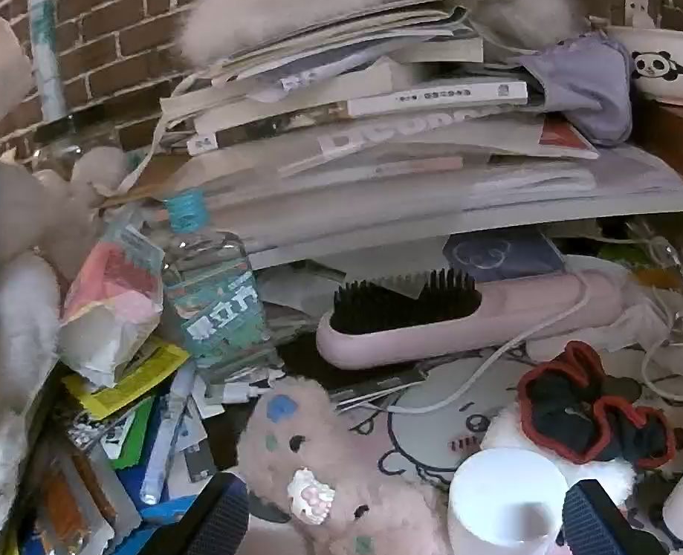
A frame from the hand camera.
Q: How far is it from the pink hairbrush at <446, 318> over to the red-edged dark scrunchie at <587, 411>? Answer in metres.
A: 0.103
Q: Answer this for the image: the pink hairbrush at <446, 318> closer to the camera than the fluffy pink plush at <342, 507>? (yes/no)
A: no
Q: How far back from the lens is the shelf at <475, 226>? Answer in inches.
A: 10.8
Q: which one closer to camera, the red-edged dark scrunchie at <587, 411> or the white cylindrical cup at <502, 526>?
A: white cylindrical cup
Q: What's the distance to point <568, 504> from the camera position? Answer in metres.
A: 0.094
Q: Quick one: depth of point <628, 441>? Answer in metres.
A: 0.145
